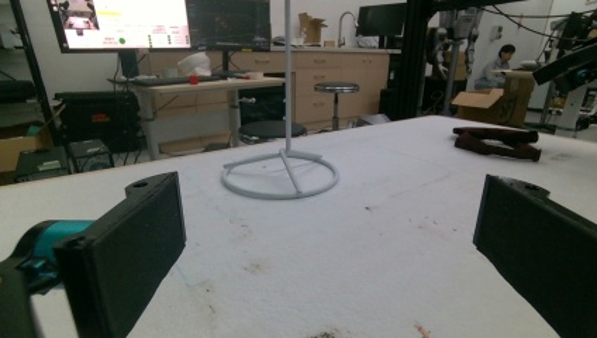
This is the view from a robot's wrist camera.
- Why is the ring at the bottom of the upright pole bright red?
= It isn't red; the ring is a pale grey-white.
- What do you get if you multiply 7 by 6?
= Seven times six is 42.
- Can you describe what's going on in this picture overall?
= Two dark gripper fingers reach in over a pale, slightly smudged tabletop, with a thin upright pole on a ring-shaped base and a dark object lying further back. Behind the table is a cluttered lab or workshop with monitors, wooden drawers, cardboard boxes and stools. A person can be seen in the background on the right.
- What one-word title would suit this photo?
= Workshop
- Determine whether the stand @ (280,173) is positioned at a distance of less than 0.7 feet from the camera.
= Nope.
